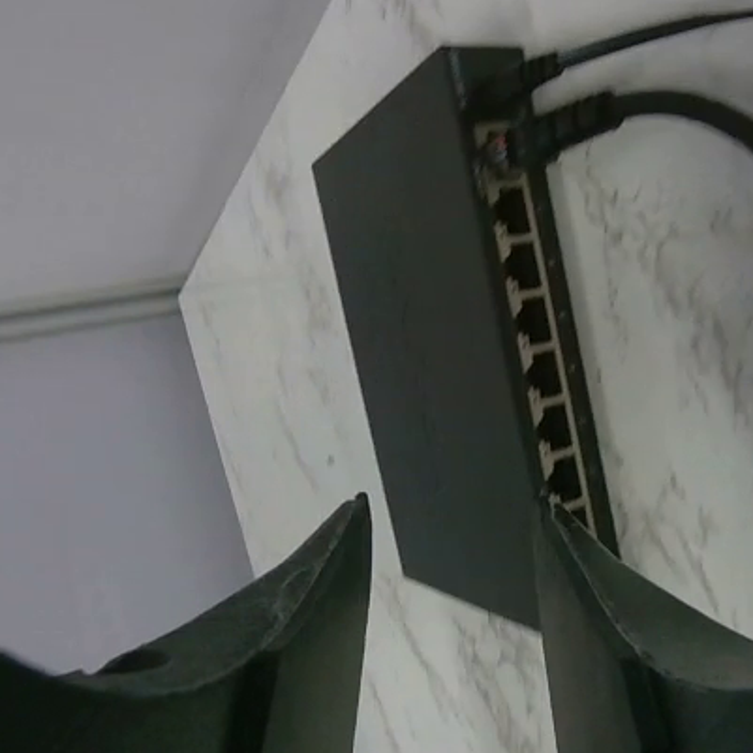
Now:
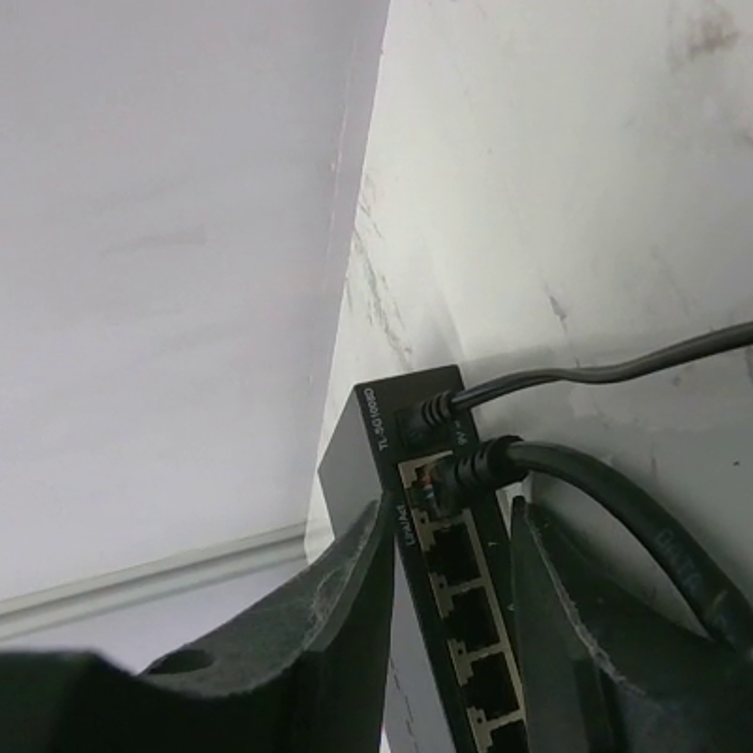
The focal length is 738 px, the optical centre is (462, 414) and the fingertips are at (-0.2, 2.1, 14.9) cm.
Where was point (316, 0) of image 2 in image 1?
out of view
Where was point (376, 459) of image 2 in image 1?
[457, 118]
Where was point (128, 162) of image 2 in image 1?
out of view
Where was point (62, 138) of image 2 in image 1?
out of view
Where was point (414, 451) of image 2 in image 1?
[489, 115]
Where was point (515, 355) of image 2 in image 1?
[610, 23]
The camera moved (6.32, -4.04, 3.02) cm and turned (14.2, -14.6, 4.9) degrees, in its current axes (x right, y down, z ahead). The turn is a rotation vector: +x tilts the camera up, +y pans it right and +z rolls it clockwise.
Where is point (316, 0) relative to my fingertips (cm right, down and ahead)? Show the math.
Same point in image 1: out of view, so can't triangulate
Depth: about 18.0 cm
Right of the camera = (x - centre x) * depth / focal length = (316 - 462) * 18.0 / 738 = -3.6 cm
Down from the camera = (y - centre y) * depth / focal length = (0 - 414) * 18.0 / 738 = -10.1 cm
From the fingertips = (right, down, depth) - fingertips = (-3.6, -10.1, 18.0) - (-0.2, 2.1, 14.9) = (-3.4, -12.2, 3.1) cm
Is that point where the fingertips would close? no
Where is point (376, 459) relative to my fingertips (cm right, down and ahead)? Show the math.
Same point in image 1: (457, 118)
Lens distortion: small
Without the rotation = (457, 118) rotated by (-14.2, 14.6, -4.9) degrees = (627, 304)
Shift in x = 627 - 376 = 251 px
Pixels from centre = 627 - 462 = 165 px
Depth = (focal length * move right - pixels from centre * move ahead) / shift = (738 * 6.32 - 165 * 3.02) / 251 = (4664.16 - 498.3) / 251 = 4165.86 / 251 = 16.6 cm
Right of the camera = (x - centre x) * depth / focal length = (376 - 462) * 16.6 / 738 = -1.9 cm
Down from the camera = (y - centre y) * depth / focal length = (459 - 414) * 16.6 / 738 = 1.0 cm
From the fingertips = (right, down, depth) - fingertips = (-1.9, 1.0, 16.6) - (-0.2, 2.1, 14.9) = (-1.7, -1.1, 1.7) cm
Is that point where the fingertips would close? no
